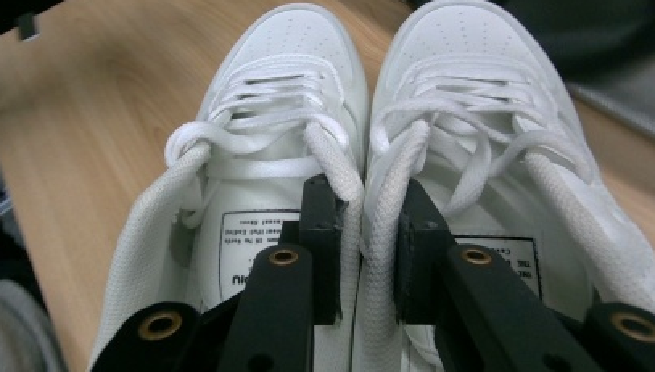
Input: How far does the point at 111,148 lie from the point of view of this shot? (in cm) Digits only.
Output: 29.5
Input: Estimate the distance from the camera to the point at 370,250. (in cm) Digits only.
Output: 9.2
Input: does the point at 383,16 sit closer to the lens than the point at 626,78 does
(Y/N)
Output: N
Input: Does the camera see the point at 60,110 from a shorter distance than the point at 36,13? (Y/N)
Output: Y
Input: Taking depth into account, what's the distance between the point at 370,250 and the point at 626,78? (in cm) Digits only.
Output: 27.7
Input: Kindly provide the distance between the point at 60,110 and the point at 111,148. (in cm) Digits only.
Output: 8.4
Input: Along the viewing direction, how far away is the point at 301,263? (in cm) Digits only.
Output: 6.9
